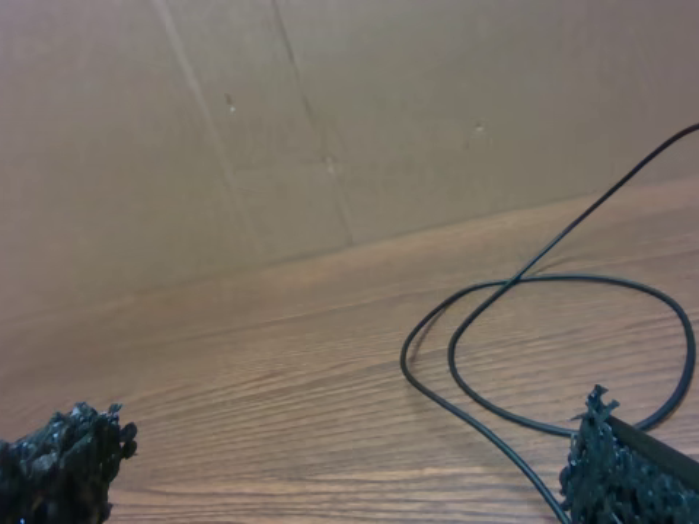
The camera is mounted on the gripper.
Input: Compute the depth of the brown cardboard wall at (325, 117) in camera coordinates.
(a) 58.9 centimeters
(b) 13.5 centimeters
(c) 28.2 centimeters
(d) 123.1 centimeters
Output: (a) 58.9 centimeters
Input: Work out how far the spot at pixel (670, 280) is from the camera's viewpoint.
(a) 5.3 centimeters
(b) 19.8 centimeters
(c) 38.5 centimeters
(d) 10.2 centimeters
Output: (c) 38.5 centimeters
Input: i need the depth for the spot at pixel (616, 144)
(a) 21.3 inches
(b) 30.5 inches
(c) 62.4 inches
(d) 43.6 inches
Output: (a) 21.3 inches
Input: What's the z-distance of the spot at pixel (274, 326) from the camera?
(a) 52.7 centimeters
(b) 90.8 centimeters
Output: (a) 52.7 centimeters
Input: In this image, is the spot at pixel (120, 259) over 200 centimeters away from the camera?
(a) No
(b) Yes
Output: (a) No
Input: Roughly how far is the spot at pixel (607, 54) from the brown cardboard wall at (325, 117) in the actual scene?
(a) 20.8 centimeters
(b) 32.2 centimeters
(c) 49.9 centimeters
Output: (b) 32.2 centimeters
